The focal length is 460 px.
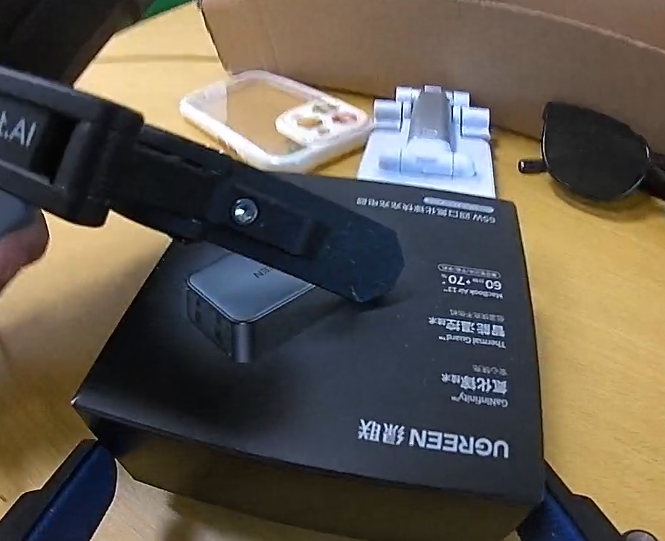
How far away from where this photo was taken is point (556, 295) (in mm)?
167

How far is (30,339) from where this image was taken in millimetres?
177

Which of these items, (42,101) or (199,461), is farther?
(199,461)

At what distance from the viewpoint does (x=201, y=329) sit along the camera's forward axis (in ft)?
0.34

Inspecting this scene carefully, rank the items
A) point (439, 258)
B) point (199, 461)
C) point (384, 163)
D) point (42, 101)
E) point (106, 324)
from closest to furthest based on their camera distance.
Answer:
point (42, 101), point (199, 461), point (439, 258), point (106, 324), point (384, 163)

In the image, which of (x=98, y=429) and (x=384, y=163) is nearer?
(x=98, y=429)

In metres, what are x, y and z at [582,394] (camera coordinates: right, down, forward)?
(0.086, 0.040, 0.136)

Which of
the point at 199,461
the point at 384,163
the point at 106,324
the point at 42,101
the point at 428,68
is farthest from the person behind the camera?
the point at 428,68

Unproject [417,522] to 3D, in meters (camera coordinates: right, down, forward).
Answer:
(0.019, 0.055, 0.088)

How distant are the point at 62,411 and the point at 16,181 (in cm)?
12.2

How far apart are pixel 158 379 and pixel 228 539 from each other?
5.9 cm

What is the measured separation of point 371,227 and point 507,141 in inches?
7.48

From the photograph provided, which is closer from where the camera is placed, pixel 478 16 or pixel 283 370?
pixel 283 370

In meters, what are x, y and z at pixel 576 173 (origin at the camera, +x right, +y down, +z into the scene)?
(0.120, -0.049, 0.200)

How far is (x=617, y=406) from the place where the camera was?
131 mm

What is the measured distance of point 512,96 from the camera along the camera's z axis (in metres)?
0.23

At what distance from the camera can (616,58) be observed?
7.00 inches

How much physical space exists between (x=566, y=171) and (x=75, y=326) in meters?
0.24

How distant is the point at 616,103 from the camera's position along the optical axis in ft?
0.64

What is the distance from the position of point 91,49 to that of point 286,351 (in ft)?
0.37

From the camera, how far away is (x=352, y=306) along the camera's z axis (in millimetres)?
108

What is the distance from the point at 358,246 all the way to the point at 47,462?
13.7 cm

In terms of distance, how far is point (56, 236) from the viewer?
232 mm
